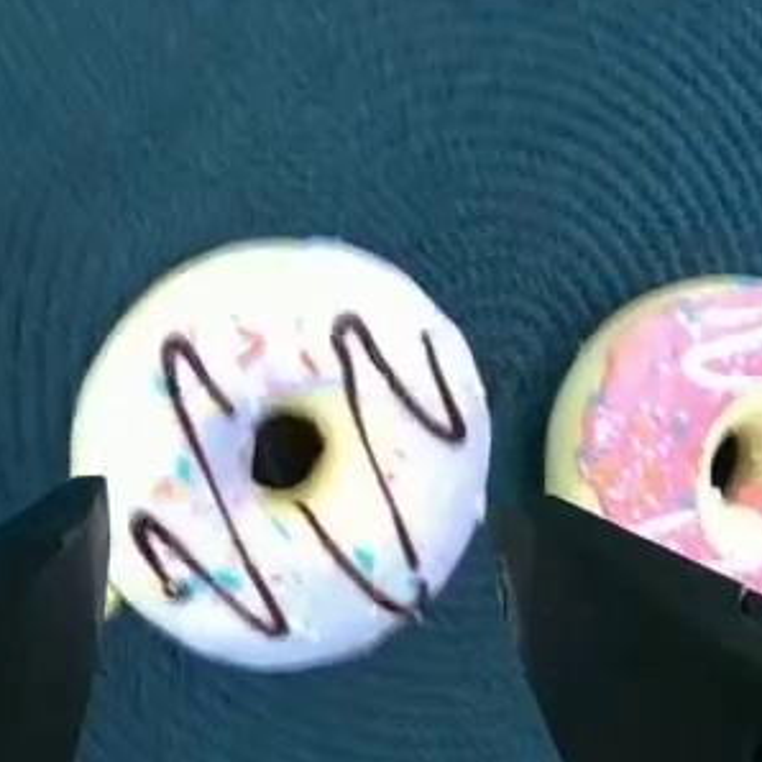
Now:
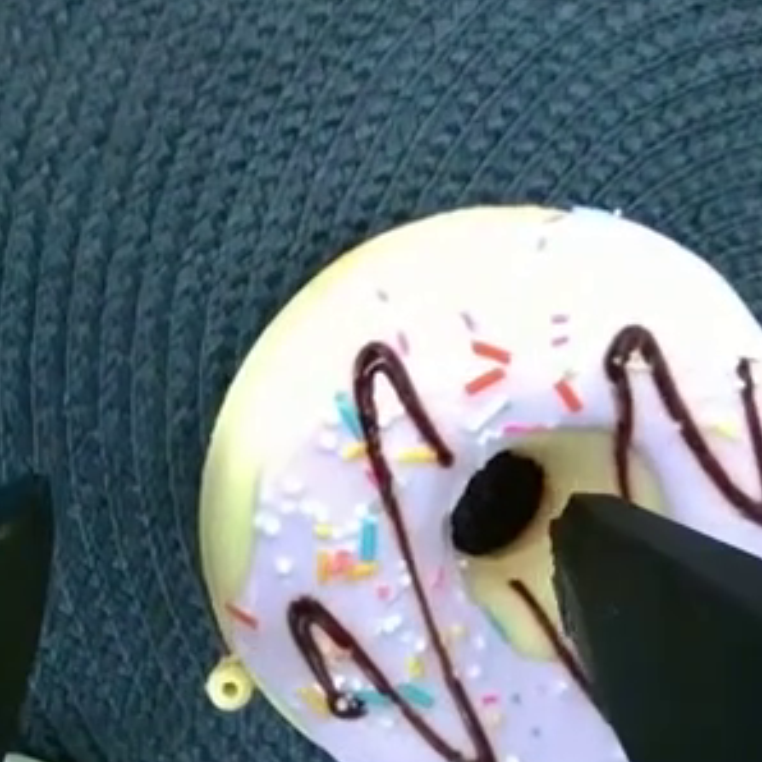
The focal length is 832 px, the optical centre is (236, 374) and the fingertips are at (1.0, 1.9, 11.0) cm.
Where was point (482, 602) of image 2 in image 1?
[270, 513]
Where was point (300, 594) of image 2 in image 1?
[137, 508]
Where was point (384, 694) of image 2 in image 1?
[202, 578]
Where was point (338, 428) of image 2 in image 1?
[154, 393]
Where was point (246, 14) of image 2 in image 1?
[87, 121]
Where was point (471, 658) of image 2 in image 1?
[262, 550]
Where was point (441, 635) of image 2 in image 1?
[239, 535]
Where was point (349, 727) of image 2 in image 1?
[180, 606]
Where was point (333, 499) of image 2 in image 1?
[155, 442]
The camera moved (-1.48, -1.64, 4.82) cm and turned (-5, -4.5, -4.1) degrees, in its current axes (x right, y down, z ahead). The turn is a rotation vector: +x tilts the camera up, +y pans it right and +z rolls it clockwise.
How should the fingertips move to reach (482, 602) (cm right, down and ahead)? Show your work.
Match in image 1: (270, 513)
Lens distortion: small
With the camera's turn undone = (270, 513) rotated by (5, 4.5, 4.1) degrees = (328, 444)
Parallax in y = 444 - 602 = -158 px
Pixels from centre = 444 - 374 = 70 px
Depth = (focal length × move down - pixels from centre × move ahead) / parallax = (832 × (-1.64) - 70 × 4.82) / (-158) = (-1364.48 - 337.4) / (-158) = -1701.88 / (-158) = 10.8 cm
Right of the camera = (x - centre x) × depth / focal length = (482 - 236) × 10.8 / 832 = 3.2 cm
Down from the camera = (y - centre y) × depth / focal length = (602 - 374) × 10.8 / 832 = 3.0 cm
Offset = (right, down, depth) - fingertips = (3.2, 3.0, 10.8) - (1.0, 1.9, 11.0) = (2.2, 1.1, -0.2) cm
Would the fingertips close on that exact spot? maybe
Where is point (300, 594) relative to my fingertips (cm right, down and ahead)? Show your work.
Match in image 1: (137, 508)
Lens distortion: small
With the camera's turn undone = (137, 508) rotated by (5, 4.5, 4.1) degrees = (197, 429)
Parallax in y = 429 - 594 = -165 px
Pixels from centre = 429 - 374 = 55 px
Depth = (focal length × move down - pixels from centre × move ahead) / parallax = (832 × (-1.64) - 55 × 4.82) / (-165) = (-1364.48 - 265.1) / (-165) = -1629.58 / (-165) = 9.9 cm
Right of the camera = (x - centre x) × depth / focal length = (300 - 236) × 9.9 / 832 = 0.8 cm
Down from the camera = (y - centre y) × depth / focal length = (594 - 374) × 9.9 / 832 = 2.6 cm
Offset = (right, down, depth) - fingertips = (0.8, 2.6, 9.9) - (1.0, 1.9, 11.0) = (-0.2, 0.7, -1.1) cm
Would the fingertips close on that exact spot? yes
